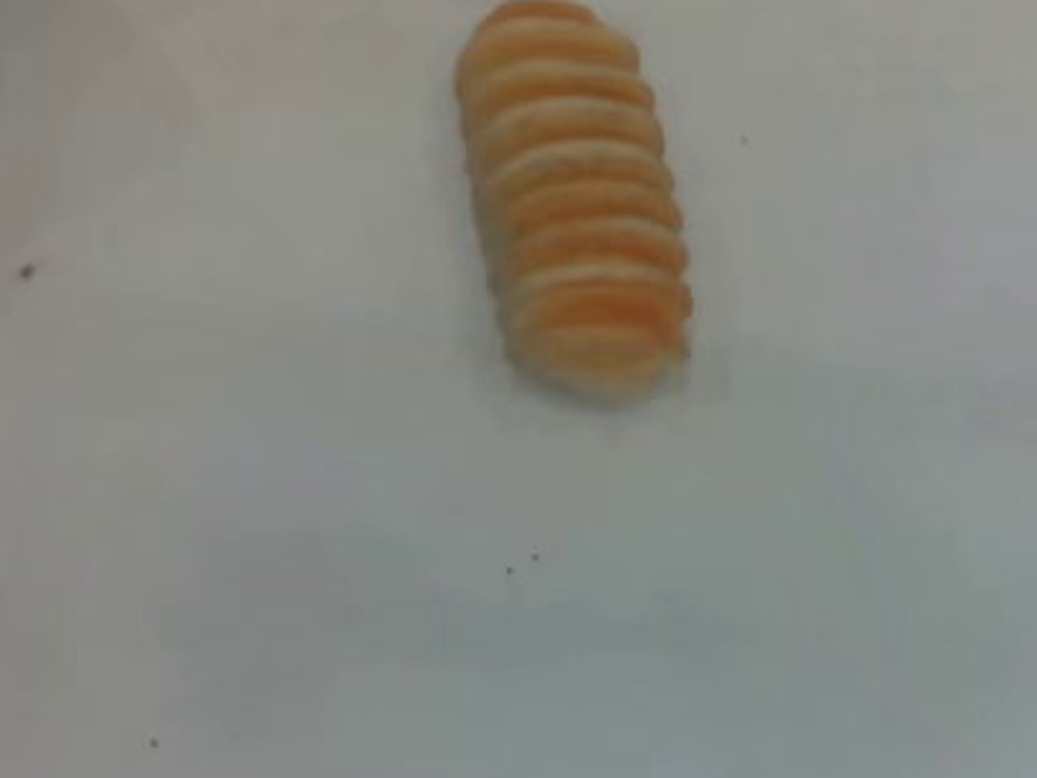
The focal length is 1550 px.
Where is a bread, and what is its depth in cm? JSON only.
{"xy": [579, 216], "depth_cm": 48.0}
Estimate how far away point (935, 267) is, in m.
0.529
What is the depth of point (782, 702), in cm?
45.7
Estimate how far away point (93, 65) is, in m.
0.553
